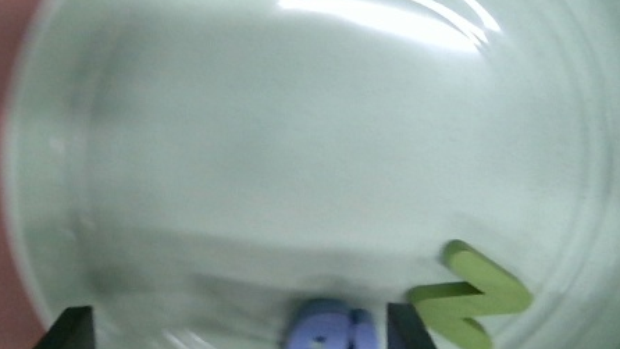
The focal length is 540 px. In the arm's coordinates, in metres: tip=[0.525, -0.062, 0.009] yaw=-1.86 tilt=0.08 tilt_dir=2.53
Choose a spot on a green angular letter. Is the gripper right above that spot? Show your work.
Green angular letter: at (469, 298)
Going straight down, the gripper lands at: (243, 296)
Offset right in the picture ≈ 0.072 m
Offset up in the picture ≈ 0.001 m
Picture right, in the arm's axes = (cos(yaw), sin(yaw)) = (cos(-1.86), sin(-1.86)) = (-0.285, -0.958)
Picture up, in the arm's axes = (-sin(yaw), cos(yaw)) = (0.958, -0.285)
Move = offset right * picture right + offset up * picture up = 0.072 * (-0.285, -0.958) + 0.001 * (0.958, -0.285) = (-0.020, -0.069) m
Target = tip + move = (0.525, -0.062) + (-0.020, -0.069) = (0.505, -0.131) m
Distance to move = sqrt((-0.020)^2 + (-0.069)^2) = 0.072 m
Lined up (within 0.02 m)? 0.072 >= 0.02, so no
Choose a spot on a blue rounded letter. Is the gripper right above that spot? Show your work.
Blue rounded letter: at (337, 345)
Going straight down, the gripper lands at: (243, 296)
Offset right in the picture ≈ 0.030 m
Offset up in the picture ≈ -0.014 m
Picture right, in the arm's axes = (cos(yaw), sin(yaw)) = (cos(-1.86), sin(-1.86)) = (-0.285, -0.958)
Picture up, in the arm's axes = (-sin(yaw), cos(yaw)) = (0.958, -0.285)
Move = offset right * picture right + offset up * picture up = 0.030 * (-0.285, -0.958) + (-0.014) * (0.958, -0.285) = (-0.022, -0.025) m
Target = tip + move = (0.525, -0.062) + (-0.022, -0.025) = (0.503, -0.087) m
Distance to move = sqrt((-0.022)^2 + (-0.025)^2) = 0.033 m
Lined up (within 0.02 m)? 0.033 >= 0.02, so no
